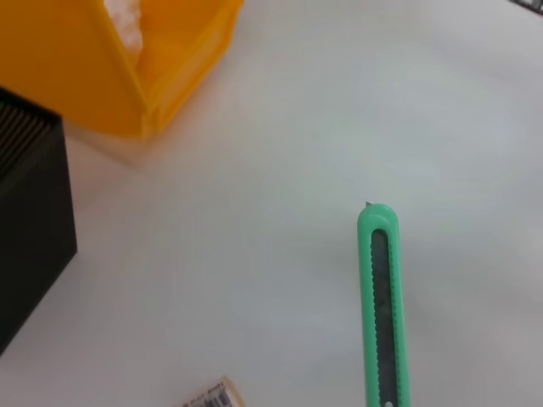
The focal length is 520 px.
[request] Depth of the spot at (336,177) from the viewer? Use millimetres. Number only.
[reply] 381
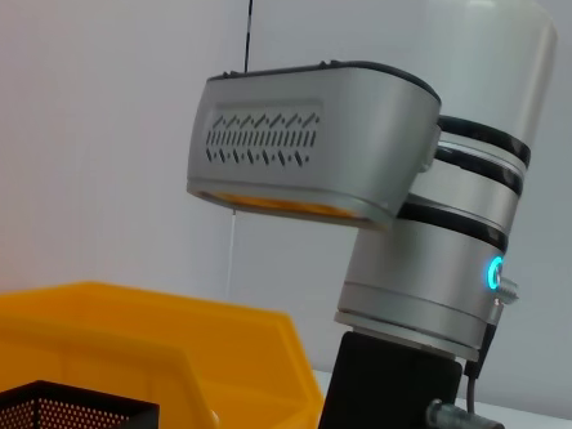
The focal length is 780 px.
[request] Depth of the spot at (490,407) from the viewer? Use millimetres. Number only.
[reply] 790
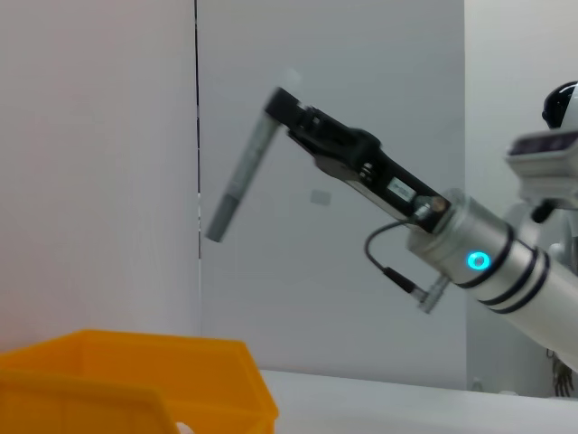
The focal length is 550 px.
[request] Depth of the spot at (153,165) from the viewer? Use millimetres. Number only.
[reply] 759
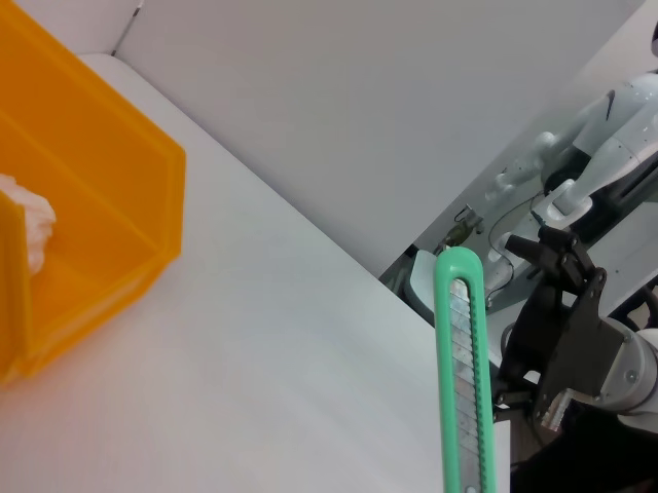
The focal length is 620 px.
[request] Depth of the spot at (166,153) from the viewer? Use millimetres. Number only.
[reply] 379
